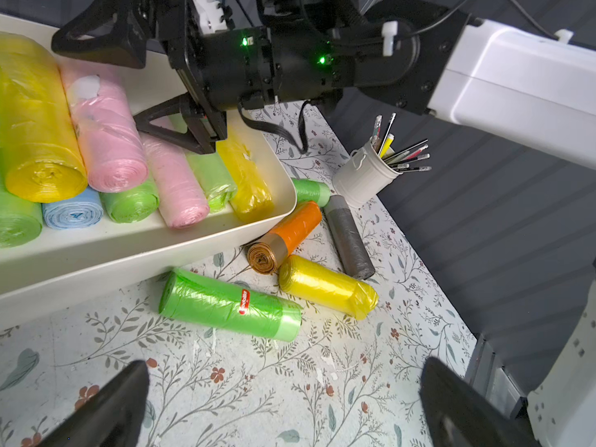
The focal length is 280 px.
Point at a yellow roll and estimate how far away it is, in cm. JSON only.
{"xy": [44, 170], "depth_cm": 20.1}
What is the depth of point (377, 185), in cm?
55.1
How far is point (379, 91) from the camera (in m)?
0.19
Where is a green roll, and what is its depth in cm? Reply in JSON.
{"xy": [199, 299], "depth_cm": 25.7}
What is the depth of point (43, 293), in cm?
17.6
